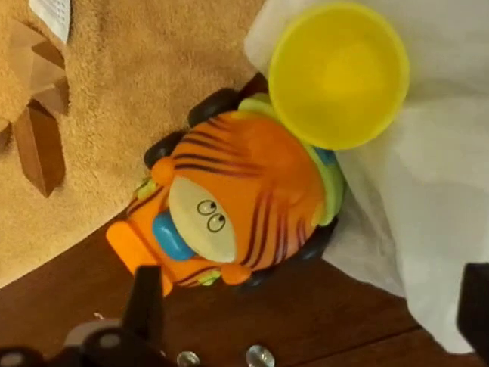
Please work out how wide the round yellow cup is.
about 5.8cm

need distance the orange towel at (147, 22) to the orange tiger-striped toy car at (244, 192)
about 12.0cm

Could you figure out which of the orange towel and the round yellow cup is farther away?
the orange towel

